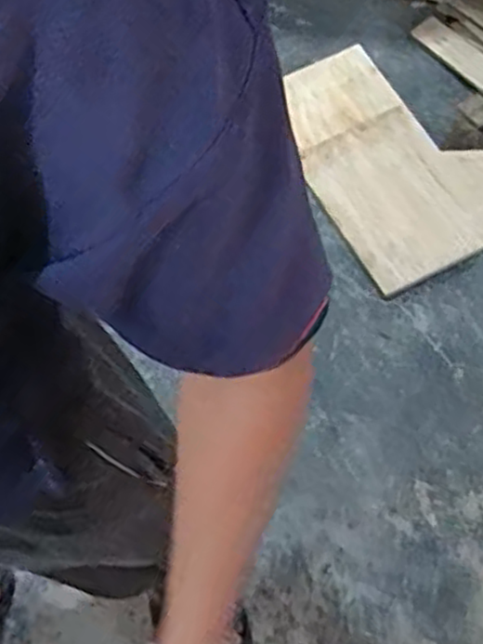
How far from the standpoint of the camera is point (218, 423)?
0.510m

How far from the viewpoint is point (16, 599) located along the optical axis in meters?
1.234

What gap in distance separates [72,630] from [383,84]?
1219mm

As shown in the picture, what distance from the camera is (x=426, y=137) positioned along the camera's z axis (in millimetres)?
1487

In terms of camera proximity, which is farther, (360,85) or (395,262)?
(360,85)

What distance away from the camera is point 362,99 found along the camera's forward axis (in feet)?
5.043

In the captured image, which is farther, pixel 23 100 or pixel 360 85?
pixel 360 85

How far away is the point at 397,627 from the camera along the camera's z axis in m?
1.149

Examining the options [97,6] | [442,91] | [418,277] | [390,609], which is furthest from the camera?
[442,91]

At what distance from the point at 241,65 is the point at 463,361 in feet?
3.904

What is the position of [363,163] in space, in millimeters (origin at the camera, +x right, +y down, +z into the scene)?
(256, -333, 1484)

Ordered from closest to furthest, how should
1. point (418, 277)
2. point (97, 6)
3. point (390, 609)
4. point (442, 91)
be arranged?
point (97, 6), point (390, 609), point (418, 277), point (442, 91)

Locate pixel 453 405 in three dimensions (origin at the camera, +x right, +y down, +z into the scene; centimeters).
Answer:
(37.5, 14.6, 127.1)

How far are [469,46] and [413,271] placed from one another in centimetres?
55.0

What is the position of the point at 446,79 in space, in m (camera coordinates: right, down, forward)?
(0.448, -0.530, 1.528)

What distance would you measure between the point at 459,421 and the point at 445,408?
0.032 m

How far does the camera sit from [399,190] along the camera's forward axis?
4.726 ft

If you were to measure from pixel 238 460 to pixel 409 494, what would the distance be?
79.2 cm

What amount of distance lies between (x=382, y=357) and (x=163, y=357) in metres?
1.023

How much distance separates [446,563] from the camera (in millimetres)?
1172

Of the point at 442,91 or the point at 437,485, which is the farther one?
the point at 442,91

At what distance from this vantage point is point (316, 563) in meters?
1.204

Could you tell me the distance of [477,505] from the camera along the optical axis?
119.7 cm
